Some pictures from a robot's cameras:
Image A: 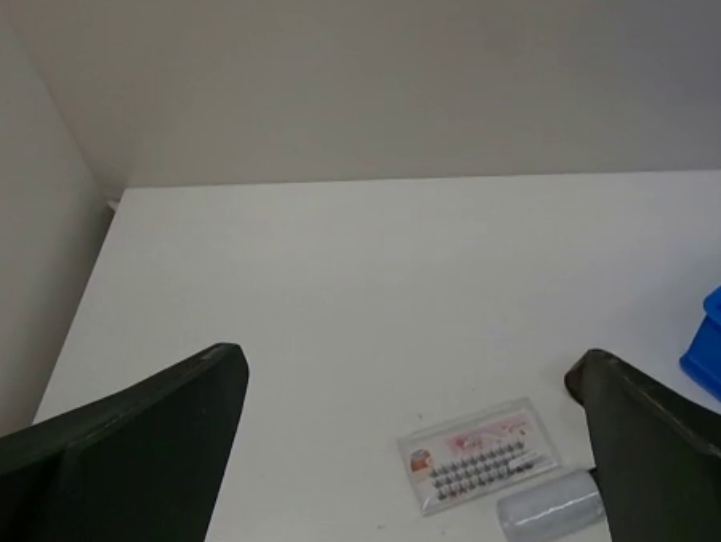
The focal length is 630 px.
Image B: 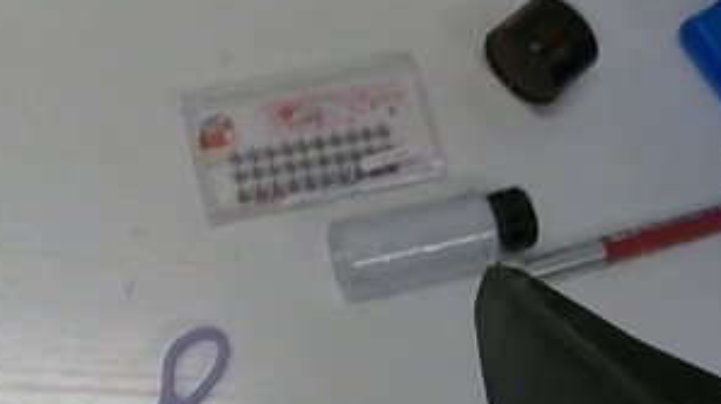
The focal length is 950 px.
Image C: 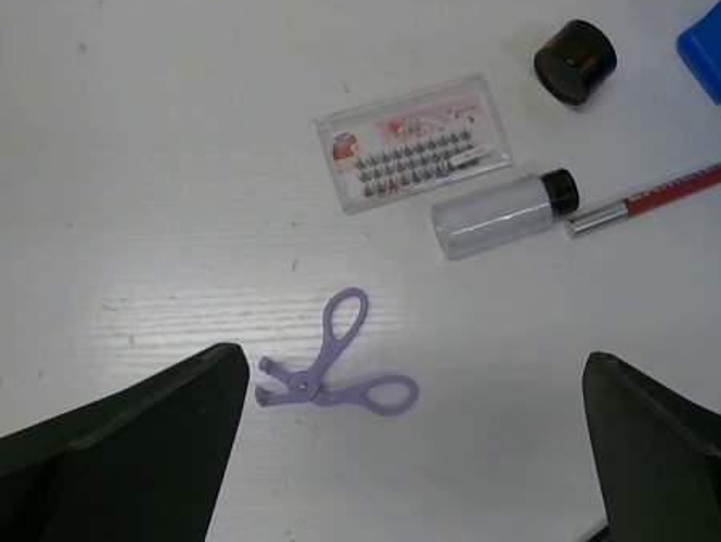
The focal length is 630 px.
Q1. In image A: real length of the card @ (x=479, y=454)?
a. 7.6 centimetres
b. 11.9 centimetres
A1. b

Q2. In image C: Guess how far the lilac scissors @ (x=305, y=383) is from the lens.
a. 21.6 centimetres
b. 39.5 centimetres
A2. b

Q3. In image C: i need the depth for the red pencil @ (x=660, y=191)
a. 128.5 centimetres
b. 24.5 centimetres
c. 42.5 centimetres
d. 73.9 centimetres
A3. c

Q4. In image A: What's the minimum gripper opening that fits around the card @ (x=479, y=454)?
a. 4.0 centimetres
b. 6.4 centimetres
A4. b

